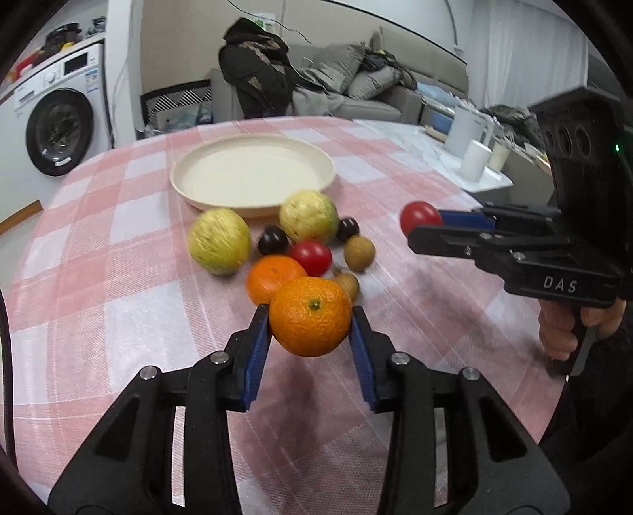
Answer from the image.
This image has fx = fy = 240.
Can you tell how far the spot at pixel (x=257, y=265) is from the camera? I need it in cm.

16.1 centimeters

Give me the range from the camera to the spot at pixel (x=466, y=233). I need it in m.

0.120 meters

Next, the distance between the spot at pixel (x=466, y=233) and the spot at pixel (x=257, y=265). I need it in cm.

13.4 centimeters

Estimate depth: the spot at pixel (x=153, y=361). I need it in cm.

12.4 centimeters

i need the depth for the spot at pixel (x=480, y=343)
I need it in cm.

15.8 centimeters

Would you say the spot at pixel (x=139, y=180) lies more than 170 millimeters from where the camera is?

Yes

